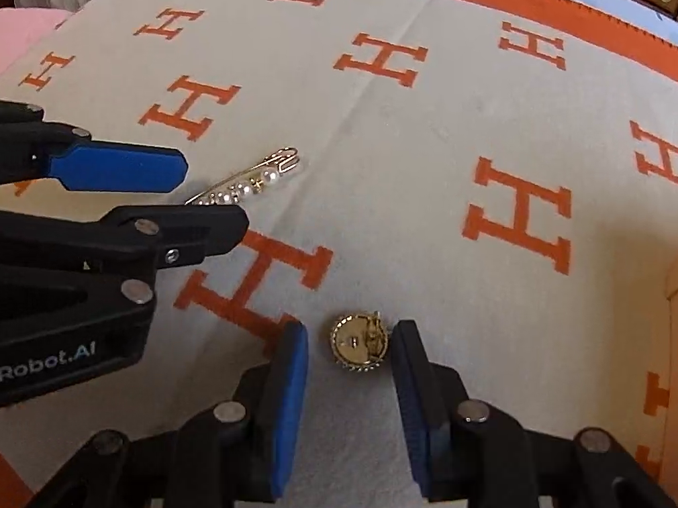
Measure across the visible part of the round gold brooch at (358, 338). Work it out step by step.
True size: about 1.9 cm
Edges: (358, 313), (358, 370)
Size in pixels = 370 - 313 = 57 px
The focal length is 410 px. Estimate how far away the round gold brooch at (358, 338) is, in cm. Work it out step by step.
Distance from the camera = focal length * true size / size in pixels = 410 * 1.9 / 57 = 13.7 cm
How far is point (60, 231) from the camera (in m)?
0.08
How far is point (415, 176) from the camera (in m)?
0.17
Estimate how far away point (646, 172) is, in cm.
17.2
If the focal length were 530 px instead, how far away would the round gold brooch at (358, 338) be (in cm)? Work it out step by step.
Distance from the camera = focal length * true size / size in pixels = 530 * 1.9 / 57 = 17.7 cm
